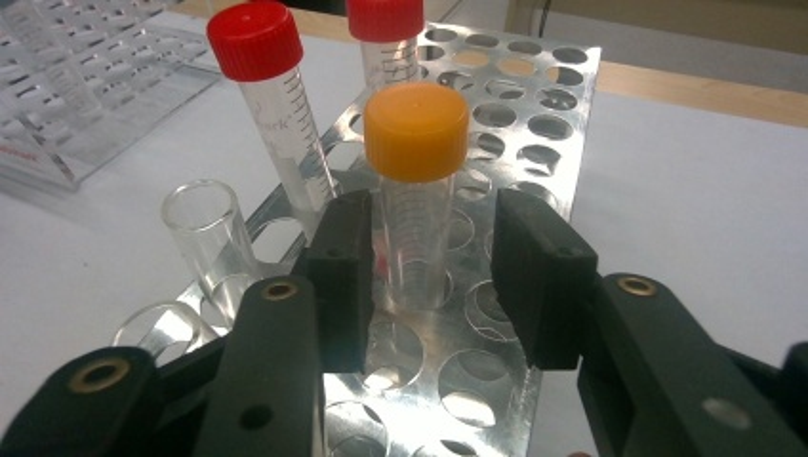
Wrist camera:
the orange cap near column 416, row 111 breadth	0.7 in.
farther from viewpoint the red cap near column 254, row 37 vs the orange cap near column 416, row 111	The red cap.
